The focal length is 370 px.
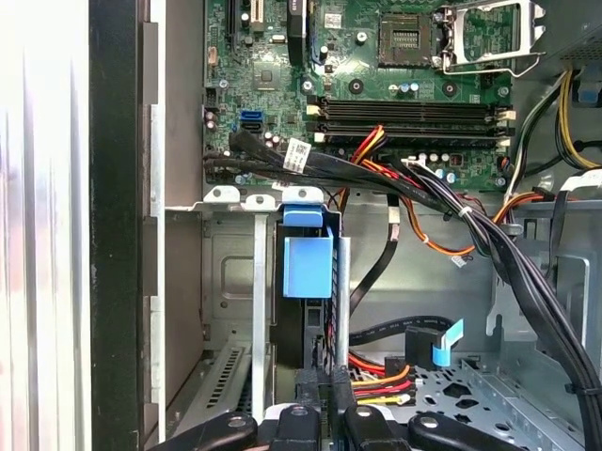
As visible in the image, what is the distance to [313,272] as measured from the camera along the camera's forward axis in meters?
0.160

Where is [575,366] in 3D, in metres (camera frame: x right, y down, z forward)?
(0.142, 0.071, 0.189)

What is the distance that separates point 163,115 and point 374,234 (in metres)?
0.212

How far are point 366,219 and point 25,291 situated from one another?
0.299 m

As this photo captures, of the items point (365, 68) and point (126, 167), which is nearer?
point (126, 167)

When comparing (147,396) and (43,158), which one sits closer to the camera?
(147,396)

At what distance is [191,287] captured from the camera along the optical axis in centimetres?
27.6

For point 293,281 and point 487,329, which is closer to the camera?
point 293,281

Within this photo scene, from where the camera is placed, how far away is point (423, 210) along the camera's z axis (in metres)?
0.314

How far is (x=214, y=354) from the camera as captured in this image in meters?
0.318

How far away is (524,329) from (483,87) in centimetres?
18.7

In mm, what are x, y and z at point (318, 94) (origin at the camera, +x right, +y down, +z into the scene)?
(15, -107, 296)

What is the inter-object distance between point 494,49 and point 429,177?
0.439 ft

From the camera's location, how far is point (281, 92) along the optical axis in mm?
295

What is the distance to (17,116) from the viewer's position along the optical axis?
0.309 meters

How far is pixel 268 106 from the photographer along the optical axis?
29.6 centimetres

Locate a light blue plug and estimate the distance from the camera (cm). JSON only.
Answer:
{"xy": [446, 343], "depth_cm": 13.9}

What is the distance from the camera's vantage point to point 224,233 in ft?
1.026
